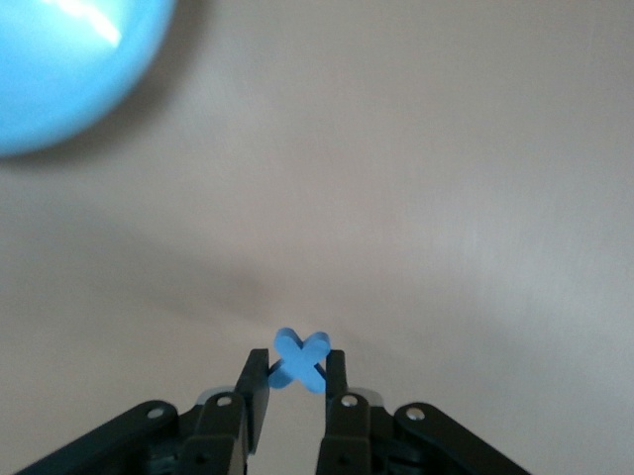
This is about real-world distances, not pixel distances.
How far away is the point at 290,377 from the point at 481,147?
155mm

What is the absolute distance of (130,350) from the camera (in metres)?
0.216

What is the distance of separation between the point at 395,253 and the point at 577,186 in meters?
0.108

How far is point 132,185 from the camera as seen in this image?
0.664ft

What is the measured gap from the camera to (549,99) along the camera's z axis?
20.5 centimetres

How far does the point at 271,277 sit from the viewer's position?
0.213 meters

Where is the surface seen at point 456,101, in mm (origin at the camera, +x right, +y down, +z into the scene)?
(72, -75, 203)

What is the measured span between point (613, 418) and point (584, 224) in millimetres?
125

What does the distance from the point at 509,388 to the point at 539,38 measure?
0.198 meters

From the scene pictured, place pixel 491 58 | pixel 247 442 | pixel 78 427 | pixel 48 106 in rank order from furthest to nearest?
pixel 78 427
pixel 491 58
pixel 48 106
pixel 247 442

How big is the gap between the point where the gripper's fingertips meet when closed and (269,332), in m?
0.058

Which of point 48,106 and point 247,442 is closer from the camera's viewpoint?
point 247,442

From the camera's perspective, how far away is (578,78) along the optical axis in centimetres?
20.4

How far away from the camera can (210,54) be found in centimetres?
19.4

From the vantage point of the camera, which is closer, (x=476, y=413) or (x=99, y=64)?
(x=99, y=64)

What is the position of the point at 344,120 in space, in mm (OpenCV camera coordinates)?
(13, -64, 202)

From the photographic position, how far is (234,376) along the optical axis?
22.1 centimetres

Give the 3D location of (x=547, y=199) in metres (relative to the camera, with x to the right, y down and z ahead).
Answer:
(0.127, -0.024, 0.213)

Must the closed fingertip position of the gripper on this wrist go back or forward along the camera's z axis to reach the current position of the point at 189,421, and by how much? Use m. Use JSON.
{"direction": "back", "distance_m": 0.049}

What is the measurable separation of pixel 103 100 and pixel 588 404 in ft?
1.043

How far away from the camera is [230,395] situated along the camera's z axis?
119 mm

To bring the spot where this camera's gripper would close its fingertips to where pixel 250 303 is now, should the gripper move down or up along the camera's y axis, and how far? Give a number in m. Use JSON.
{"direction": "up", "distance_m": 0.028}

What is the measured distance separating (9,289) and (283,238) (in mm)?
152

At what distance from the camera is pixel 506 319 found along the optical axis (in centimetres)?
22.3

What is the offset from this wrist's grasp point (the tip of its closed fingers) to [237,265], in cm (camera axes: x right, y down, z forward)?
(-3.5, -4.9, 4.7)

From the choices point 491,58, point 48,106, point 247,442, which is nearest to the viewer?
point 247,442
